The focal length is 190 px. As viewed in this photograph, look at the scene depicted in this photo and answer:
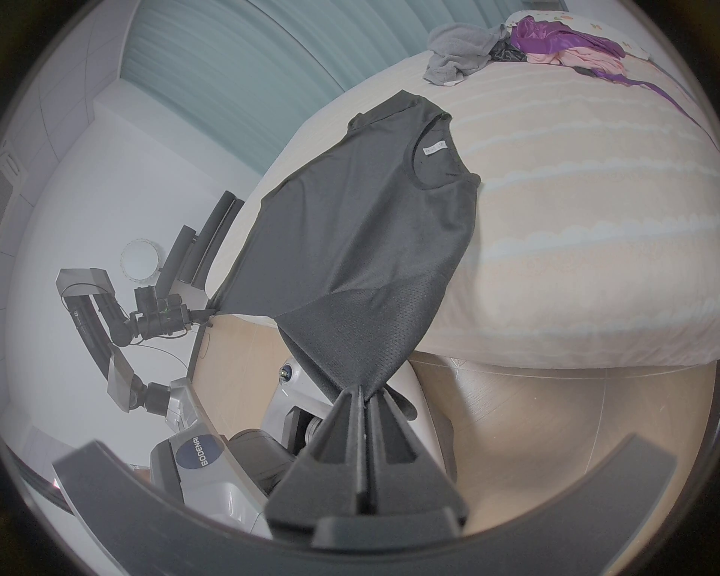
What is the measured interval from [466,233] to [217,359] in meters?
2.127

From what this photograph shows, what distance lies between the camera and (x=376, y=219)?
0.215m

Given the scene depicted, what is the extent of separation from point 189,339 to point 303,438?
242.6 centimetres

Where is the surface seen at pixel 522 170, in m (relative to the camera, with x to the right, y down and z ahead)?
(0.161, -0.115, 0.138)

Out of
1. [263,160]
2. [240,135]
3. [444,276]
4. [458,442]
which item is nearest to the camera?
[444,276]

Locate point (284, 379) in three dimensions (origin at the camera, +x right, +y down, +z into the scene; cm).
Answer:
(-18.6, 23.1, 44.4)

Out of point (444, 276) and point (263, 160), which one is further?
point (263, 160)

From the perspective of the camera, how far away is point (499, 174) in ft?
0.502

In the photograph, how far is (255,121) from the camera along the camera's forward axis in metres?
1.485

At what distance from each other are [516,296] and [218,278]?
2.719 ft

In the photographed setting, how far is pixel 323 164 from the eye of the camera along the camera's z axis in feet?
1.315

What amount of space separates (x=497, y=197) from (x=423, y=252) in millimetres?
91

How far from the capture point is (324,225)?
0.943 feet

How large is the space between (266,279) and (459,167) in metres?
0.354

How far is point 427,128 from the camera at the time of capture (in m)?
0.237

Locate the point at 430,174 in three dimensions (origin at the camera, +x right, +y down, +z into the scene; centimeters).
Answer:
(8.3, -13.0, 19.8)

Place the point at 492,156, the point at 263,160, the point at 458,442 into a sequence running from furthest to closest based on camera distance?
the point at 263,160 > the point at 458,442 > the point at 492,156

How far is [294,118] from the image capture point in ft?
4.733

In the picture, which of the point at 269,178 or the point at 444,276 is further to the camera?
the point at 269,178

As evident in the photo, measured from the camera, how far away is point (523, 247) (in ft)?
0.396

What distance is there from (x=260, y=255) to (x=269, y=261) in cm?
7.3

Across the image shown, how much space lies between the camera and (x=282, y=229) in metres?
0.392
